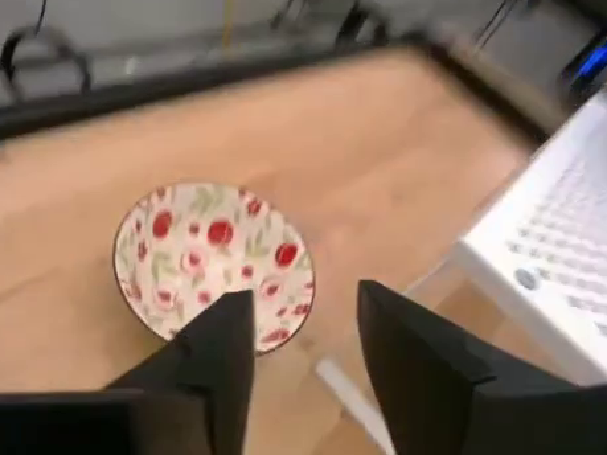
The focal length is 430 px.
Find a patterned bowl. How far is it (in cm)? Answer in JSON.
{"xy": [208, 244], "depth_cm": 30.2}
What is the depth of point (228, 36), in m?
2.278
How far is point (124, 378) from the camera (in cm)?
6.3
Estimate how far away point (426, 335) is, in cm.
7.4
